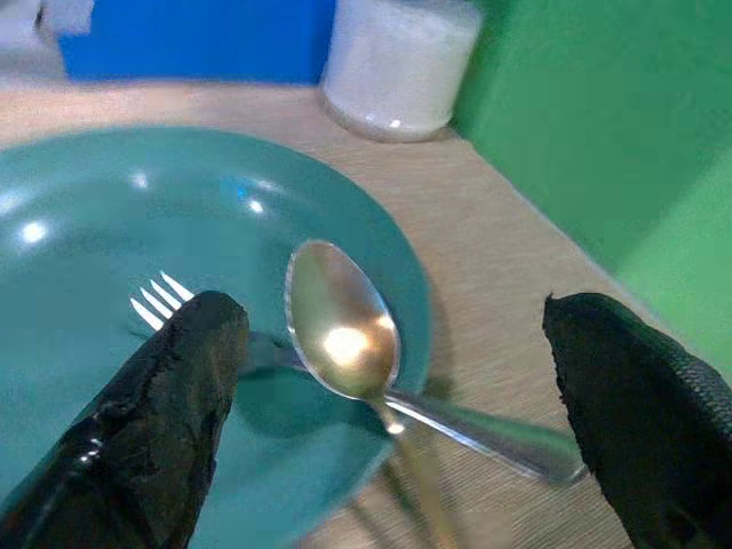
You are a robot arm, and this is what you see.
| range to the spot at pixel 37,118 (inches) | 11.5 |
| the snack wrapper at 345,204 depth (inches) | No snack wrapper in this image. |
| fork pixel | 152,315 |
